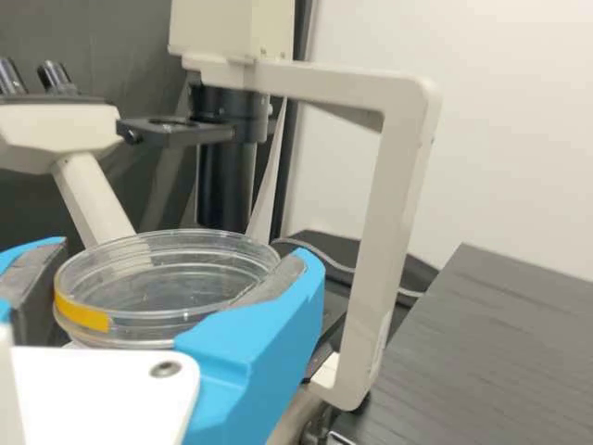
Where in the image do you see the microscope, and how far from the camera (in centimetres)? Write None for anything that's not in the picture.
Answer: column 372, row 251, 25.6 cm
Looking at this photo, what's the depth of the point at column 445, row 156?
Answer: ~95.2 cm.
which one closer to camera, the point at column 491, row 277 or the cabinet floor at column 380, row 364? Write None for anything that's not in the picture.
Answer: None
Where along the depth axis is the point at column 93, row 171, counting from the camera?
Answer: ~41.3 cm.
